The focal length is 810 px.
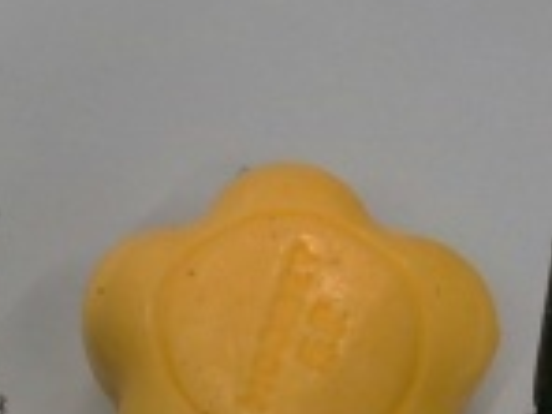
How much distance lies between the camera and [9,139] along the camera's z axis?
175 mm

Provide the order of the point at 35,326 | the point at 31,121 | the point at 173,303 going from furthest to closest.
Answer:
the point at 31,121 → the point at 35,326 → the point at 173,303

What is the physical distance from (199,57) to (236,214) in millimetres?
73

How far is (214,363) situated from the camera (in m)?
0.115

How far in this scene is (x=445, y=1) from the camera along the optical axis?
205mm

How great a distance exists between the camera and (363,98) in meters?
0.188

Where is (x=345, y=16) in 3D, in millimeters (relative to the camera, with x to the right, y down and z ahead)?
(16, -46, 201)

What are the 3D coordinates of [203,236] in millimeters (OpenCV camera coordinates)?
(-12, 5, 125)

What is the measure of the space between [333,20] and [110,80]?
5.6cm

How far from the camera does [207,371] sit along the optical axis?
114 millimetres

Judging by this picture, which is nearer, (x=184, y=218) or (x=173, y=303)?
(x=173, y=303)

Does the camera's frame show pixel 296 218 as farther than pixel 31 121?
No

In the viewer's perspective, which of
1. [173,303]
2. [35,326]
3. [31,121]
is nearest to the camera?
[173,303]

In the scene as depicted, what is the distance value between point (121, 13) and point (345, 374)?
11.7cm

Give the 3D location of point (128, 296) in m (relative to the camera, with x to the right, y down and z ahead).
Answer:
(-0.022, 0.013, 0.120)

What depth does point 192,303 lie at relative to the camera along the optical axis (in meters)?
0.119

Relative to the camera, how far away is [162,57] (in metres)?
0.190

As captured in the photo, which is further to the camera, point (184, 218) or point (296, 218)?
point (184, 218)

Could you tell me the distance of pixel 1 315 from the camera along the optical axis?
154 millimetres

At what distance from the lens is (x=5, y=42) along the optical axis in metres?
0.189

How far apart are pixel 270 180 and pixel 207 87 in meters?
0.058

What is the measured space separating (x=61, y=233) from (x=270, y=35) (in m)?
0.070
